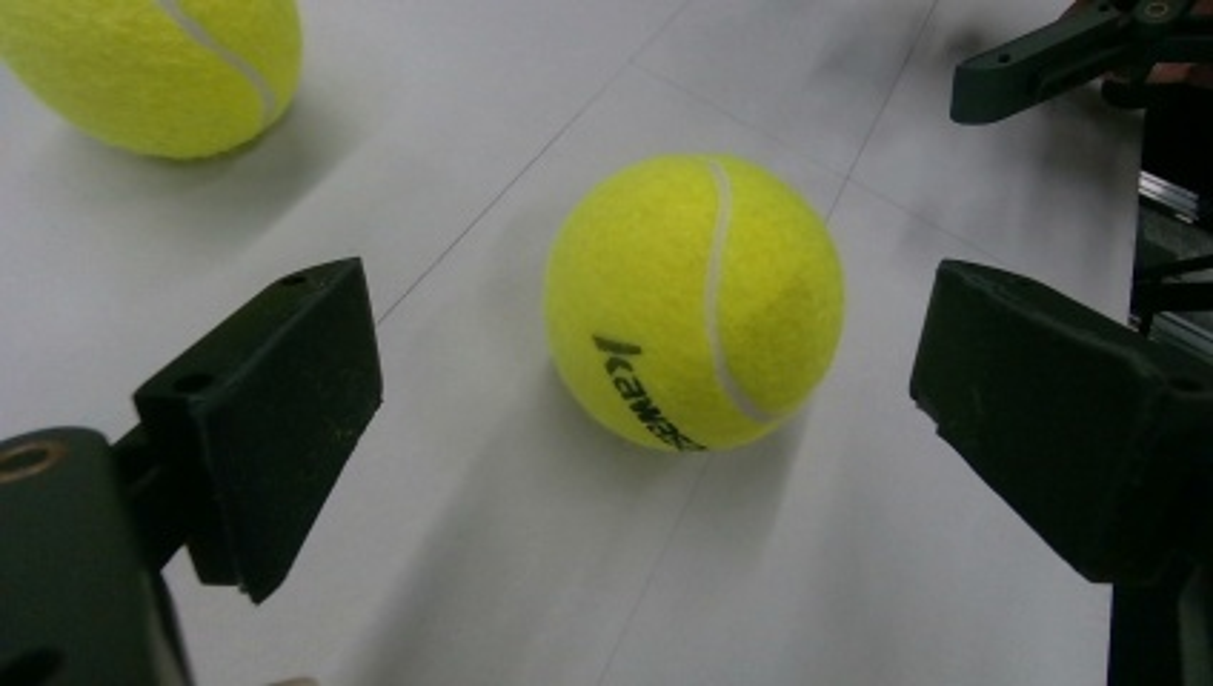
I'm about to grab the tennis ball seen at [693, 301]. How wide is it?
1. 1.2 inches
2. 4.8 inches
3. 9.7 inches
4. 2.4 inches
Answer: 4
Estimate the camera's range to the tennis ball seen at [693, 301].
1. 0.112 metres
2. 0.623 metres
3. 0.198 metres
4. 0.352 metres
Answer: 1
